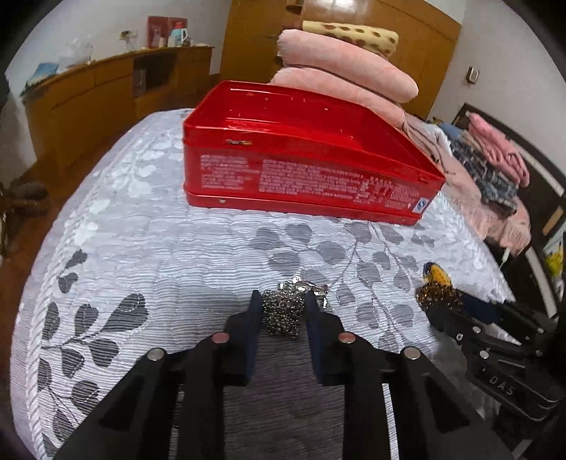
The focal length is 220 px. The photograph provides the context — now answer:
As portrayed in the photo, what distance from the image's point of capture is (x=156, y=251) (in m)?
0.13

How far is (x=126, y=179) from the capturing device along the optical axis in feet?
0.56

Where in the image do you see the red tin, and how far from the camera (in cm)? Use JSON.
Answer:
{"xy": [304, 156], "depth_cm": 14.2}

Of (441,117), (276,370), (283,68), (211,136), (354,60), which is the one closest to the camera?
(276,370)

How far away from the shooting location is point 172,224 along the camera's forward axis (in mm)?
148

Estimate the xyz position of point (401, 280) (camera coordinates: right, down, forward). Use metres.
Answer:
(0.098, 0.032, 0.159)

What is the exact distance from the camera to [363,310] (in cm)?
13.5

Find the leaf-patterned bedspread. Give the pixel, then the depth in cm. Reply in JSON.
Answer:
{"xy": [149, 248], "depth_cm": 13.0}

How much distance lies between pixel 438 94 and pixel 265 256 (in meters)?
3.84

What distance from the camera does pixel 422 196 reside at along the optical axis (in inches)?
7.15

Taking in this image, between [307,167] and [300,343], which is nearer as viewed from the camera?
[300,343]

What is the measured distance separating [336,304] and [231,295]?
66 millimetres

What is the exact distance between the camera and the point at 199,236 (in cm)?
14.7

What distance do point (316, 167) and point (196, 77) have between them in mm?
2624

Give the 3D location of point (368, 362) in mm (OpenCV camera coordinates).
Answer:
(29, 41, 61)

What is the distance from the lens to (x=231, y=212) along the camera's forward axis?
16.9 centimetres

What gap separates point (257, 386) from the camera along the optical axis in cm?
9.2

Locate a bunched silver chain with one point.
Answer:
[284, 313]

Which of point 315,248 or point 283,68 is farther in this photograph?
point 283,68

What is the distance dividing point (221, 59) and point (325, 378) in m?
4.26
